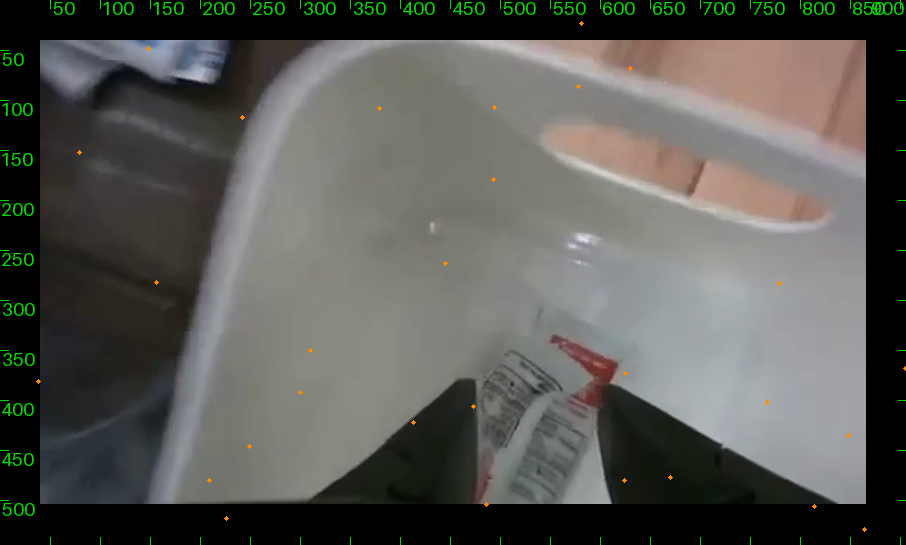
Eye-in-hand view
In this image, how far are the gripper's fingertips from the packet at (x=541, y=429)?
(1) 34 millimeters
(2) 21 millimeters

1

